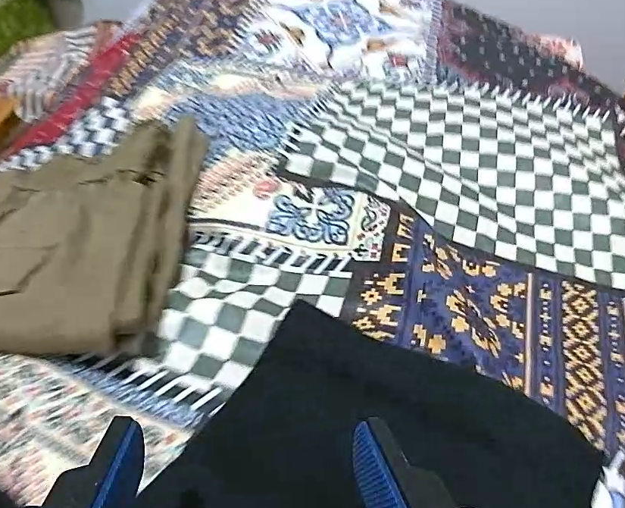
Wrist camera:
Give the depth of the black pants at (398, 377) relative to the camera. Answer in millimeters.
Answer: 205
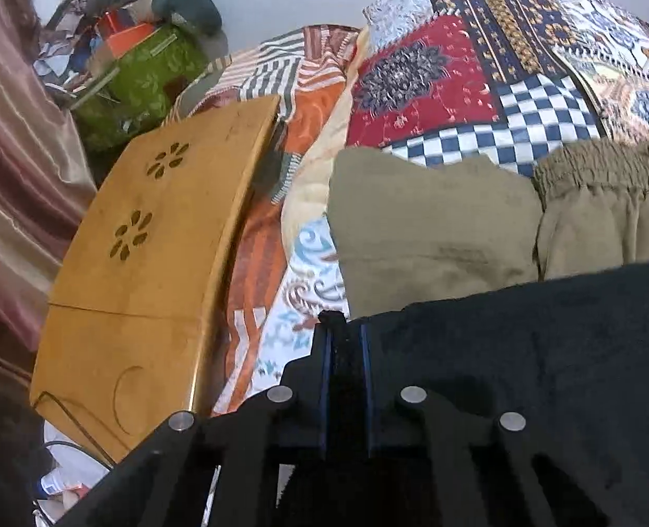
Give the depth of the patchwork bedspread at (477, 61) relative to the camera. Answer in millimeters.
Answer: 247
